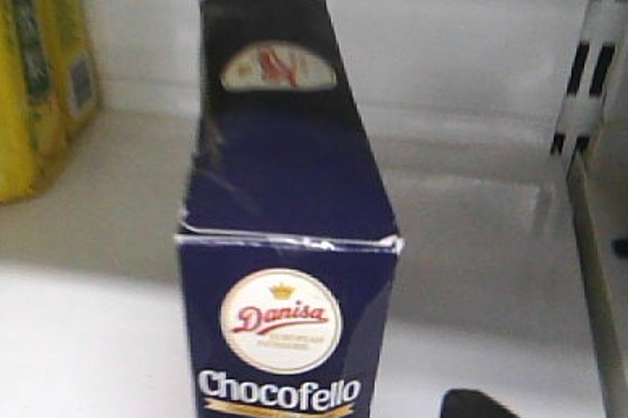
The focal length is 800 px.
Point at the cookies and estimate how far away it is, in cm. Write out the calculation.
Location: (284, 380)
Opposite edges: (181, 290), (386, 312)
Span in the image = √((386 - 181)² + (312 - 290)²) = 206 px
Real span ≈ 4.1 cm
Distance from the camera = focal length · real span / span in the image = 800 · 4.1 / 206 = 15.9 cm
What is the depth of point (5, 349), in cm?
31.7
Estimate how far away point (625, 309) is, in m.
0.330
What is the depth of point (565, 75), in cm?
40.9
